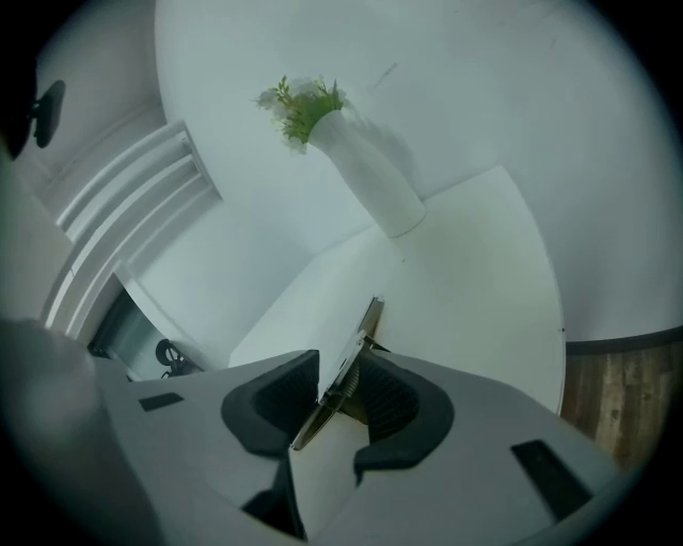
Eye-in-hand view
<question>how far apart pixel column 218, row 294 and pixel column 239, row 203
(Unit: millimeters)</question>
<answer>about 695 mm</answer>
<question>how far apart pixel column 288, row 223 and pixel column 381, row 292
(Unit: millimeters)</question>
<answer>about 689 mm</answer>
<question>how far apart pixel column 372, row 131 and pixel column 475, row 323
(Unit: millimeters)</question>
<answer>about 362 mm</answer>
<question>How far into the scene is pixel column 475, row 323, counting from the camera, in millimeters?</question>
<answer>about 96 mm</answer>
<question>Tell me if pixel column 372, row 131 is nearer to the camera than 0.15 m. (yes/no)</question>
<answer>no</answer>
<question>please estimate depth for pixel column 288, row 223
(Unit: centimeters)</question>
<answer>about 76.9 cm</answer>
